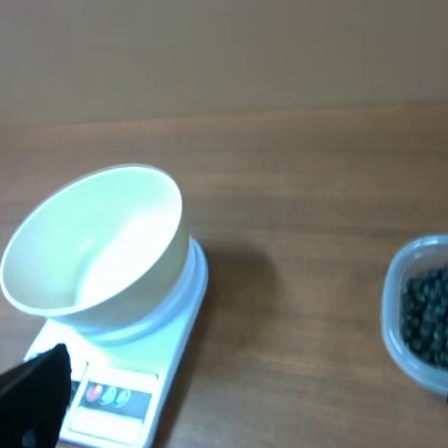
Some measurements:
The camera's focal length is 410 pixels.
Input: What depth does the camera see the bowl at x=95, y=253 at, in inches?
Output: ~16.7 inches
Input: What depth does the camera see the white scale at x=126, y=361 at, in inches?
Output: ~13.8 inches
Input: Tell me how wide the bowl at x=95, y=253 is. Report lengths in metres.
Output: ~0.157 metres
